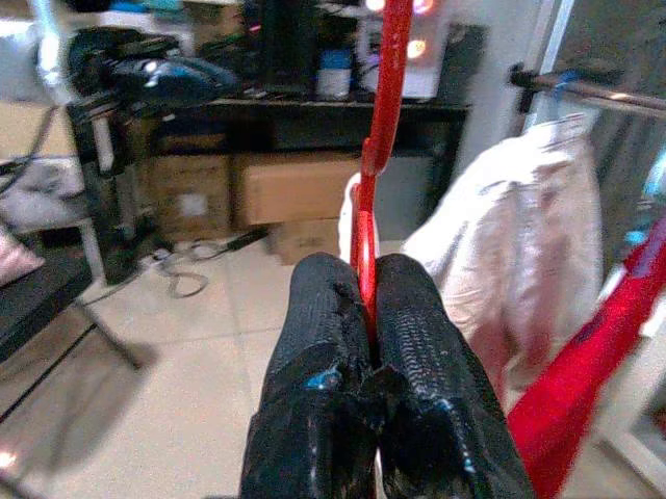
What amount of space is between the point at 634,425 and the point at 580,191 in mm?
719

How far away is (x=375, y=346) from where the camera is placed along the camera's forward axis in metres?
0.07

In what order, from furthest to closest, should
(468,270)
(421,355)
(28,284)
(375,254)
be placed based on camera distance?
(28,284) > (468,270) > (375,254) > (421,355)

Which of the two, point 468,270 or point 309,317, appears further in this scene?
point 468,270

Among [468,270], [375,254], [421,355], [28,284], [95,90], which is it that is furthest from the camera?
[28,284]

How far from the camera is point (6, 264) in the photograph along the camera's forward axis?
0.88 metres

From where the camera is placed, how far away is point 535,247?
54.3cm

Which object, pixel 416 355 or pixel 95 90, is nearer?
pixel 416 355

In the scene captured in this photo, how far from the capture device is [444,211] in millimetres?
565

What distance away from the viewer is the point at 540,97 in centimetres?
58.2

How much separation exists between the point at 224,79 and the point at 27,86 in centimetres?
14.4

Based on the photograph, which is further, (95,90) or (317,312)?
(95,90)

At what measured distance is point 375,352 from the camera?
7.0cm

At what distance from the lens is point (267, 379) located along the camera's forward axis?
0.06m

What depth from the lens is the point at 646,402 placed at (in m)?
0.93

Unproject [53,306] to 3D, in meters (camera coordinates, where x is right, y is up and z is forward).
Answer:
(-0.580, -0.131, 0.867)

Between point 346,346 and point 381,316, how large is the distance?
0.01 meters

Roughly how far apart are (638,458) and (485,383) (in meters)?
1.21

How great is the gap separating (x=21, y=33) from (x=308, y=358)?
12.59 inches

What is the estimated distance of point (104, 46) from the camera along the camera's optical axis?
0.883 ft

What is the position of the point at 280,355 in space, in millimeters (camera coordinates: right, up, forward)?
(-8, -17, 65)

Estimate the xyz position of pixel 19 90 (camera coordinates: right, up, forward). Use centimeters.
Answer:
(-21.4, 10.4, 28.7)
